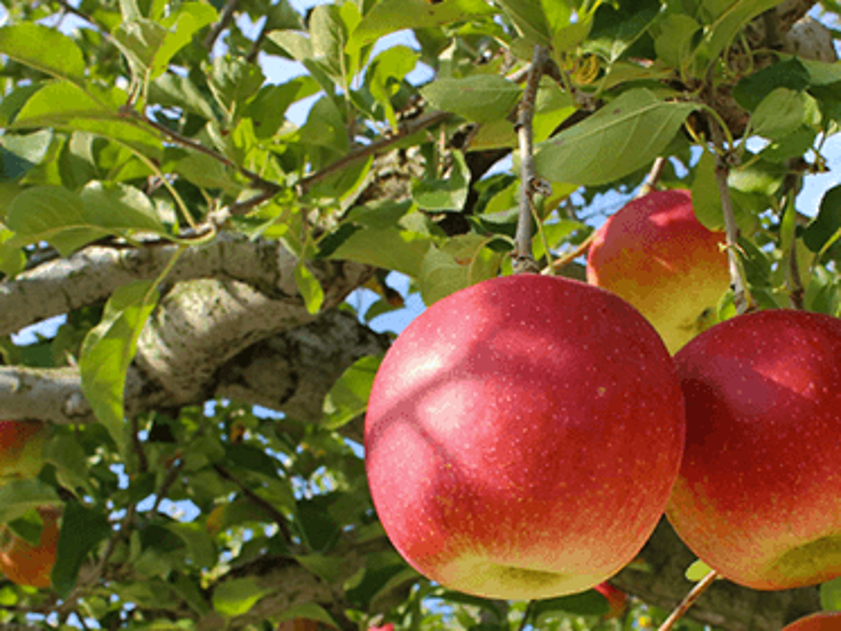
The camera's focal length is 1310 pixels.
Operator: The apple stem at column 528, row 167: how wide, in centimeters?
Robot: 0.4 cm
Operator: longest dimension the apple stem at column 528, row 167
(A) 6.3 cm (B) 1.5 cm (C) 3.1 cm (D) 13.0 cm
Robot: (A)
